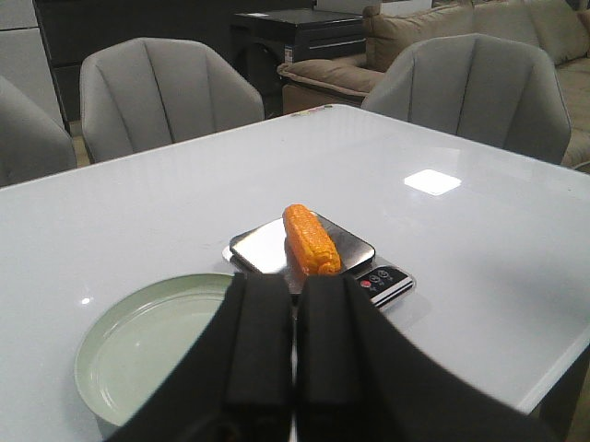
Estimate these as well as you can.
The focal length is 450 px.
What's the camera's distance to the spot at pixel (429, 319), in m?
The z-distance from the camera to the spot at pixel (429, 319) is 0.490 metres.
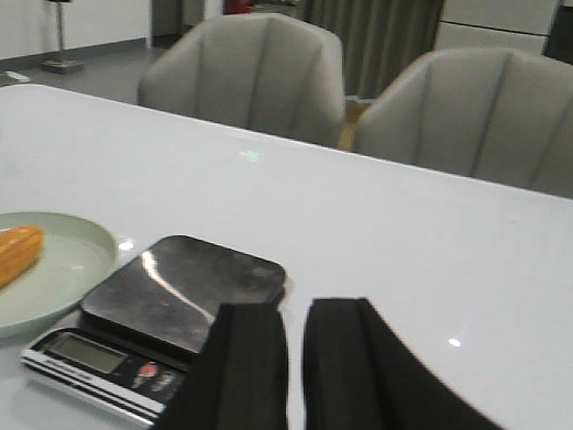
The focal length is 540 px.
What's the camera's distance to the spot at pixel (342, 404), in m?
The z-distance from the camera to the spot at pixel (342, 404) is 0.084 metres.
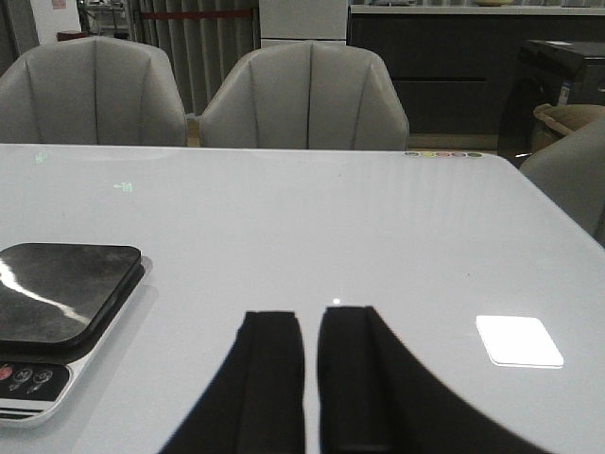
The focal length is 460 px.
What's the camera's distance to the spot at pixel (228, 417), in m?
The z-distance from the camera to the spot at pixel (228, 417) is 0.070 metres.
